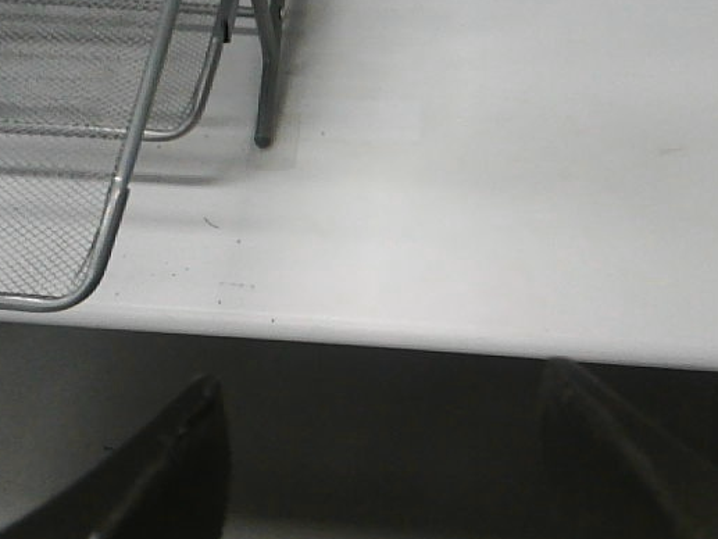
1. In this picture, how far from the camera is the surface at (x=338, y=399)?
around 106.5 cm
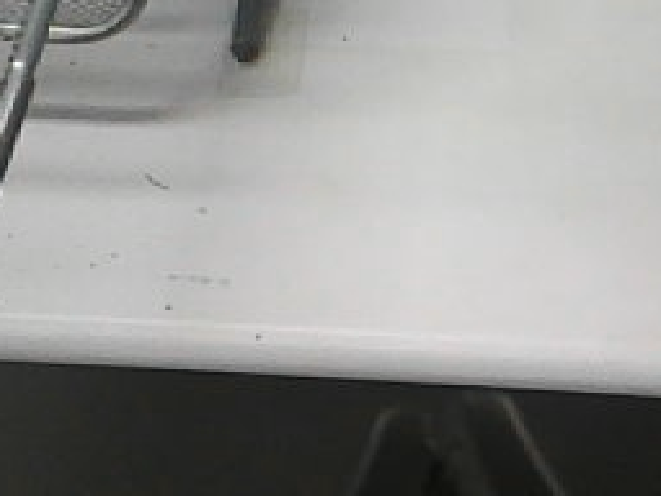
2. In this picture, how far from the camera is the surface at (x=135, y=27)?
around 48.1 cm
